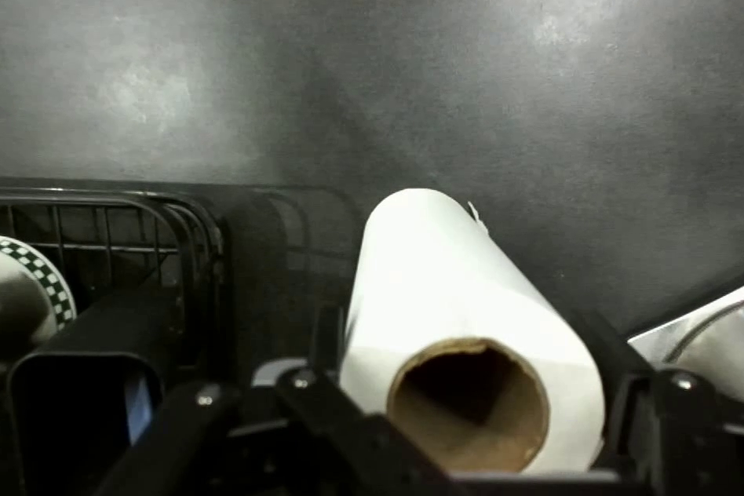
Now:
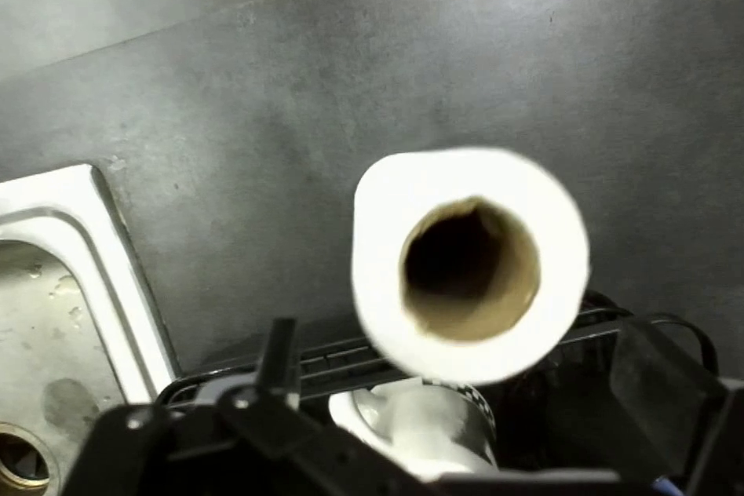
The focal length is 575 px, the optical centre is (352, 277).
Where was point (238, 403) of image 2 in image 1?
on the gripper
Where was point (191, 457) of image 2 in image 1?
on the gripper
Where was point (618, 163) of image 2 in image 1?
[292, 88]
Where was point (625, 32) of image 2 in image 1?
out of view
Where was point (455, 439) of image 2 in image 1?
out of view
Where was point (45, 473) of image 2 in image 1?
out of view
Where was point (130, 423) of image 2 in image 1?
on the gripper
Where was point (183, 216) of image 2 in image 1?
out of view
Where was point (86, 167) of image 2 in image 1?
out of view
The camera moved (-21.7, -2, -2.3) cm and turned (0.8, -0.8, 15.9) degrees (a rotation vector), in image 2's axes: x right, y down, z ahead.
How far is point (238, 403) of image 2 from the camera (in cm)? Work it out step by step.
In image 1: it moves with the camera, so can't triangulate
Depth ≈ 11.1 cm
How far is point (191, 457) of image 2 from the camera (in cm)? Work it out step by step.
In image 1: it moves with the camera, so can't triangulate
Depth ≈ 10.8 cm
